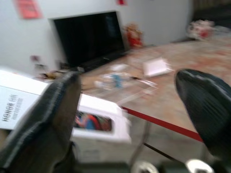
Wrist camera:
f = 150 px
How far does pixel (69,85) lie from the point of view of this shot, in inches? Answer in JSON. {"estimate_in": 2.9}
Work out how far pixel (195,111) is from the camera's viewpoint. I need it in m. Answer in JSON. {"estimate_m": 0.080}
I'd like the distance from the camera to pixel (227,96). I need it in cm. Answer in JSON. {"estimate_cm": 6.0}
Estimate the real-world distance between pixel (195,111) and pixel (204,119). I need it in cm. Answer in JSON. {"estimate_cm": 0.7}
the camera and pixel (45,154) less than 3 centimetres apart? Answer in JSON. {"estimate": false}
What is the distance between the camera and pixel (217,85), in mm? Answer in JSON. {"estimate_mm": 65}
